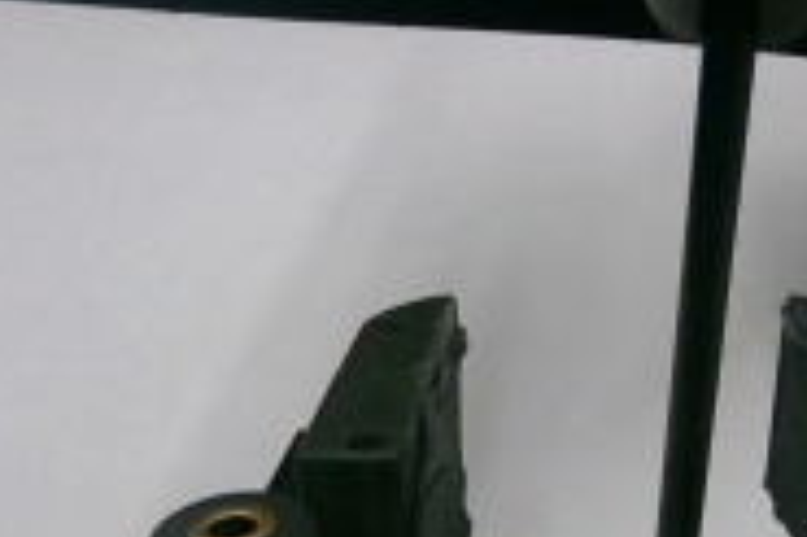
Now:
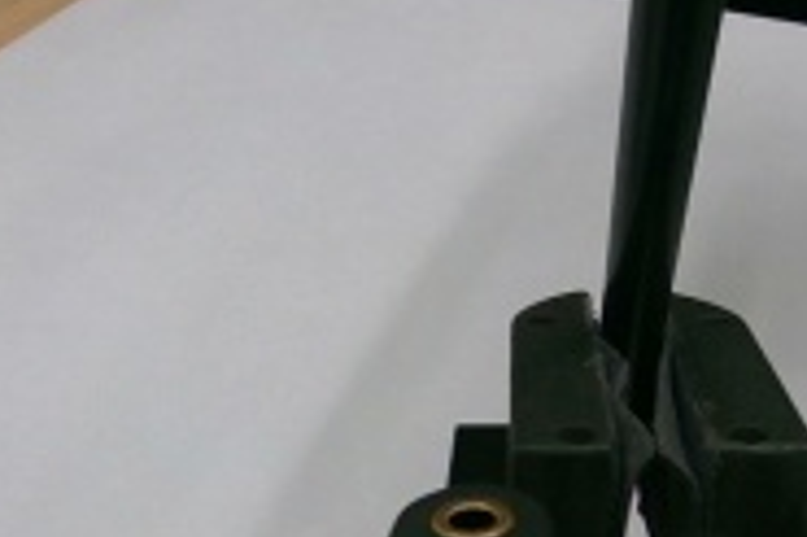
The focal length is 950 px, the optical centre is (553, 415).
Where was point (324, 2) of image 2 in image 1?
[92, 63]
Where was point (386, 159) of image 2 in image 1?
[160, 209]
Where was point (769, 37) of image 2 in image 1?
[560, 52]
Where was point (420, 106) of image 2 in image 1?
[198, 153]
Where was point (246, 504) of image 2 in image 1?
out of view
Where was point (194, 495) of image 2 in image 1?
out of view
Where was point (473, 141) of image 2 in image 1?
[255, 181]
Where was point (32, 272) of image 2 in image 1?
out of view
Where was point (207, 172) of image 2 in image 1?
out of view
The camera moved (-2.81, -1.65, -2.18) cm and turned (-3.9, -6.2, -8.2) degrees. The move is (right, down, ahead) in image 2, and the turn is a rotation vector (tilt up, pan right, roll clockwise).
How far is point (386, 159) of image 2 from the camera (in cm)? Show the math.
In image 1: (160, 209)
Lens distortion: small
Corrected for the turn = (160, 209) rotated by (3.9, 6.2, 8.2) degrees = (306, 103)
Shift in x = 306 − 386 = -80 px
Pixels from centre = 306 − 553 = -247 px
Depth = (focal length × move right − pixels from centre × move ahead) / shift = (950 × (-2.81) − (-247) × (-2.18)) / (-80) = (-2669.5 − 538.46) / (-80) = -3207.96 / (-80) = 40.1 cm
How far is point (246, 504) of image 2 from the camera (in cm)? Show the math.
In image 1: out of view, so can't triangulate
Estimated depth ≈ 26.9 cm
